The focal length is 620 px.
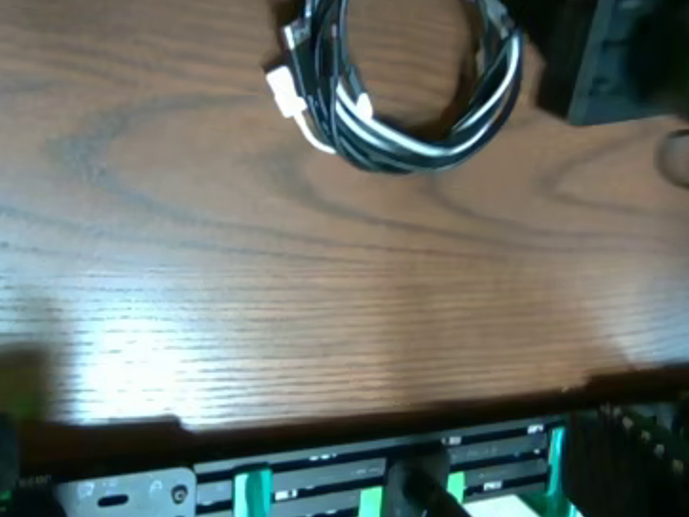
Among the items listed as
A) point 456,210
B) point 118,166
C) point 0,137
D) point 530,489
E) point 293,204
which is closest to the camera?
point 0,137

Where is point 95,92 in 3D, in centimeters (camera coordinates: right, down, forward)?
(-12.5, -8.4, 29.7)

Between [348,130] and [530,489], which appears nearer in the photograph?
[348,130]

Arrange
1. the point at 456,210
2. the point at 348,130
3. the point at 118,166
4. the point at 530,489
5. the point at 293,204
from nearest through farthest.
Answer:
the point at 118,166 → the point at 348,130 → the point at 293,204 → the point at 456,210 → the point at 530,489

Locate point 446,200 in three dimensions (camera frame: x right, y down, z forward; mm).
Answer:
(65, -37, 401)

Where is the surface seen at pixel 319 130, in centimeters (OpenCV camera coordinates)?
(-1.4, -7.3, 34.6)

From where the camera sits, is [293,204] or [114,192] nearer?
[114,192]

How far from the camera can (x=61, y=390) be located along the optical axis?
32.7 centimetres

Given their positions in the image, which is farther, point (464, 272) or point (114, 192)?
point (464, 272)

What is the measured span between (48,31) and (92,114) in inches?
1.74

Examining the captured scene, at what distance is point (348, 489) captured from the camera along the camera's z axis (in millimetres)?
401

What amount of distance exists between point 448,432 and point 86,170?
0.283 m

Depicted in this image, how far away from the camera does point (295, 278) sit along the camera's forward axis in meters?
0.369

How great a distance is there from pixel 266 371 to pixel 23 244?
0.516 ft

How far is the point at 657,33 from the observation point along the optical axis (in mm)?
248

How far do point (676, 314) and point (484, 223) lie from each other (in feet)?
0.693

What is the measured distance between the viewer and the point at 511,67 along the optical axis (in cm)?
35.6

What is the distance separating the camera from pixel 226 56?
0.320 m

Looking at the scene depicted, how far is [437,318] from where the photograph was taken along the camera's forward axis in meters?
0.420

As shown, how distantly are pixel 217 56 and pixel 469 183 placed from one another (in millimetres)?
181

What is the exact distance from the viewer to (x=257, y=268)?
1.174 feet

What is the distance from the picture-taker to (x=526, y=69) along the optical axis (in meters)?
0.399

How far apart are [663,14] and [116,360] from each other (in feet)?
1.007
